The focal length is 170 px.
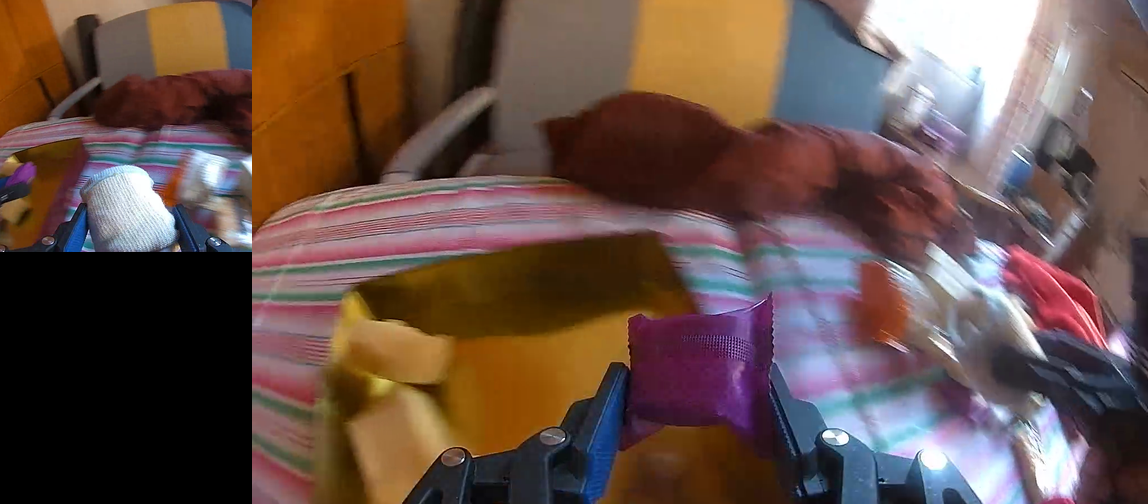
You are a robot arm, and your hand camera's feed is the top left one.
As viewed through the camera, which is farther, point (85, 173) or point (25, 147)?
point (25, 147)

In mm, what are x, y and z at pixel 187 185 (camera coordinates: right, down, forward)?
(76, 72, 197)

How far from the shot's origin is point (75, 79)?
1.547 meters

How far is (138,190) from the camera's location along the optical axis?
10.8 centimetres

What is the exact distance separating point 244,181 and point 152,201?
0.614ft

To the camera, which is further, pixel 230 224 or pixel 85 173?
pixel 85 173

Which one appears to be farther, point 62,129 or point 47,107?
point 47,107

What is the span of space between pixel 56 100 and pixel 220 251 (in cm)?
147.8

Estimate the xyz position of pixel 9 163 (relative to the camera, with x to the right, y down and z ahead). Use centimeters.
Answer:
(-32.1, 8.5, 39.2)

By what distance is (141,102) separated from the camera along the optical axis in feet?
1.177

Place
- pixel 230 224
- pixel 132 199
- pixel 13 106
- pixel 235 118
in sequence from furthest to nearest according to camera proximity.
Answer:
pixel 13 106 → pixel 235 118 → pixel 230 224 → pixel 132 199

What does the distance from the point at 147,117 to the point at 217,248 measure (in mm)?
327

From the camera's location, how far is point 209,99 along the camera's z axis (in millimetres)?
350

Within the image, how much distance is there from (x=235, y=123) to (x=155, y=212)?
0.300 m

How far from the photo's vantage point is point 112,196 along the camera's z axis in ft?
0.344

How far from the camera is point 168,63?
2.794 ft

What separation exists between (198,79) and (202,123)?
104mm

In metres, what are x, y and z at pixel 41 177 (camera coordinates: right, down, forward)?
(-0.210, 0.118, 0.378)

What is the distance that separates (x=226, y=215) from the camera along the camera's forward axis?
0.549 feet

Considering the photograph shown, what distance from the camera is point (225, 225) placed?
0.501 feet

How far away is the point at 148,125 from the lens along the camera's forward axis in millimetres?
393

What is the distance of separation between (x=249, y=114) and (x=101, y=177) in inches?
12.53

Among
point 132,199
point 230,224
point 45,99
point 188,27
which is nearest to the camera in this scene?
point 132,199
